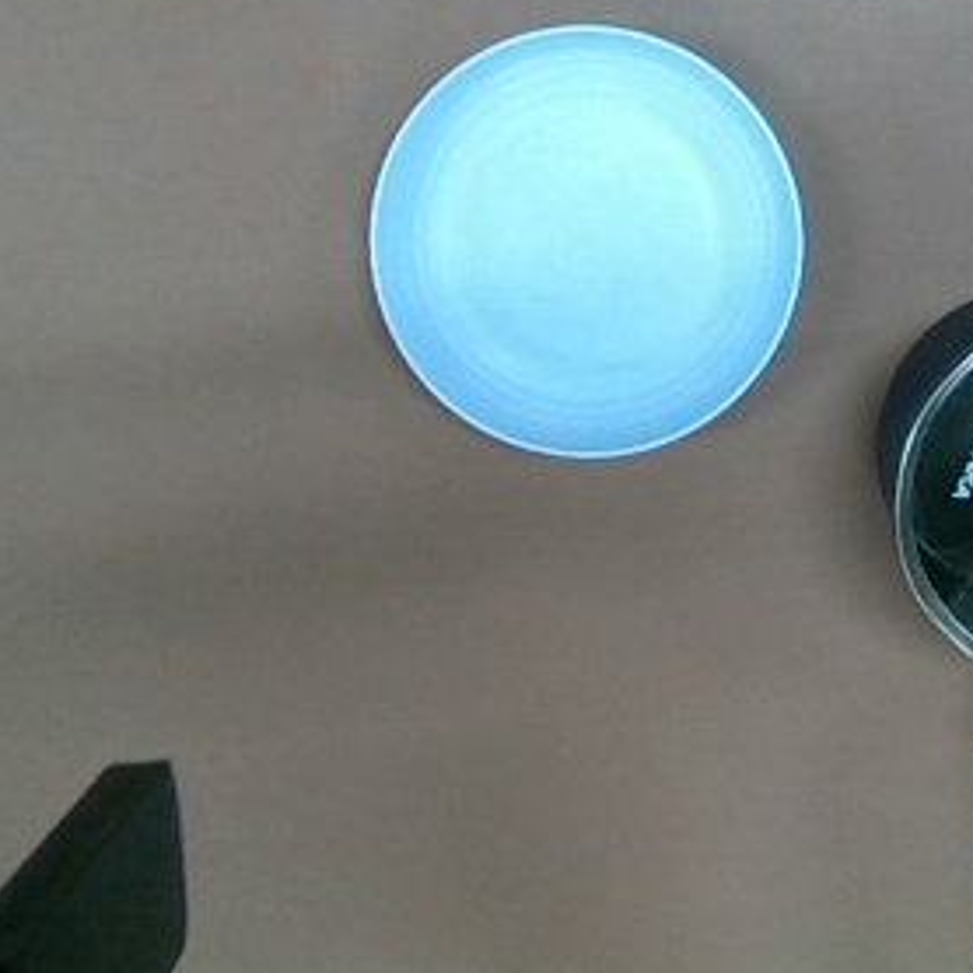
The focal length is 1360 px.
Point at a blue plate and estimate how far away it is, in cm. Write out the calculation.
Pixel: (582, 239)
Endpoints: (369, 241), (803, 241)
Size in the image = 803 - 369 = 434 px
True size ~ 20.1 cm
Distance from the camera = focal length * true size / size in the image = 1360 * 20.1 / 434 = 63.0 cm
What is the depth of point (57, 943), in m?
0.119
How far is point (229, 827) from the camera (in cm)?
67.7
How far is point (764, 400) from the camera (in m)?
0.658
